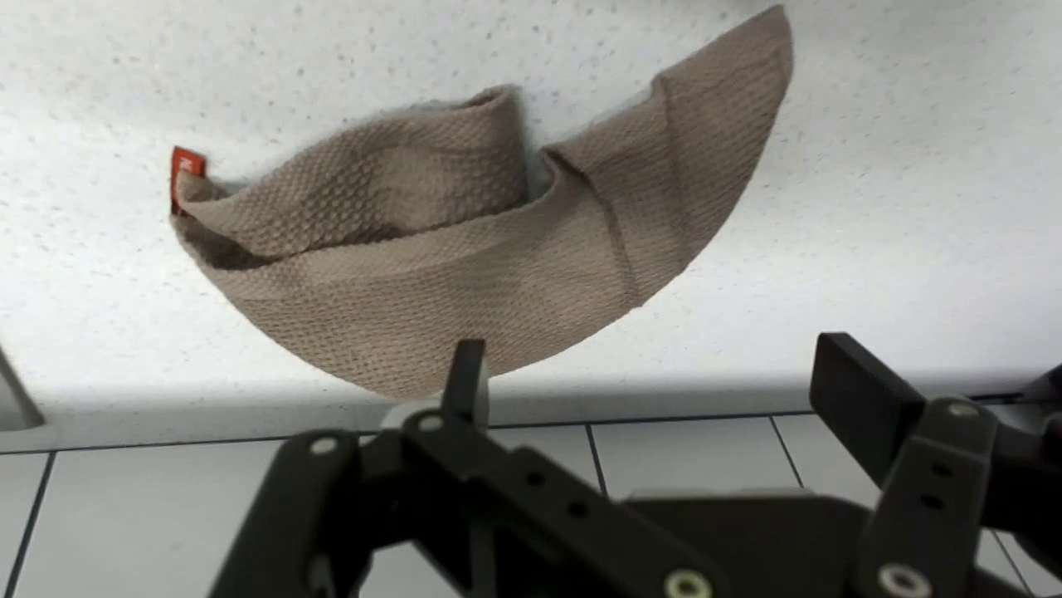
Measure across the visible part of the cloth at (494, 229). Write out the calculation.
Physical size ≈ 27.7 cm
Endpoints: (230, 301), (759, 159)
Size in pixels = sqrt((759 - 230)^2 + (301 - 159)^2) = 548 px
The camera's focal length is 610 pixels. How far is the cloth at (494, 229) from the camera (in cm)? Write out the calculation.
Depth = focal length * physical size / size in pixels = 610 * 27.7 / 548 = 30.8 cm
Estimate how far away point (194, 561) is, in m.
0.389
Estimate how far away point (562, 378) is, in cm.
46.5
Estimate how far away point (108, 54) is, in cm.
22.8
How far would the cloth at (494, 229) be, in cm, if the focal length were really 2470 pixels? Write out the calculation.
Depth = focal length * physical size / size in pixels = 2470 * 27.7 / 548 = 124.9 cm
